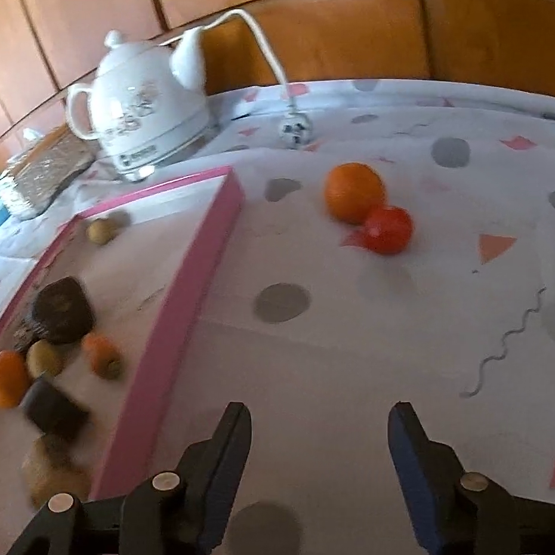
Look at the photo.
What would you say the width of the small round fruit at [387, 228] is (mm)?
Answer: Probably around 29 mm.
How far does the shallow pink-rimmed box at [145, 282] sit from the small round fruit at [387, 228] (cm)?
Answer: I get 16.5 cm.
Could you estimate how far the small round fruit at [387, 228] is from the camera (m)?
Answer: 0.198 m from the camera.
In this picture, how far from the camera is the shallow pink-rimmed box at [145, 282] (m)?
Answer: Its depth is about 0.236 m.
